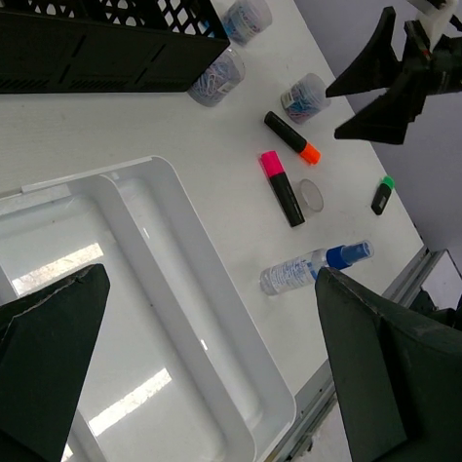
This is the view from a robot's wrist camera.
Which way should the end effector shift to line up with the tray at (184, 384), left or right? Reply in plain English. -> To bring the tool in line with the tray at (184, 384), nudge it left.
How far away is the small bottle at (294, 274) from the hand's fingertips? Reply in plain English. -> From the fingertips, the distance to the small bottle at (294, 274) comes to 26.5 cm.
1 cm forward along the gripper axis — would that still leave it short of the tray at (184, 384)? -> Yes
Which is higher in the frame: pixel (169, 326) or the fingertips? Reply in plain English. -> The fingertips are higher in the frame.
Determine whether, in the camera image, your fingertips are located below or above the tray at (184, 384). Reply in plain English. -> In the camera image, the fingertips are above the tray at (184, 384).
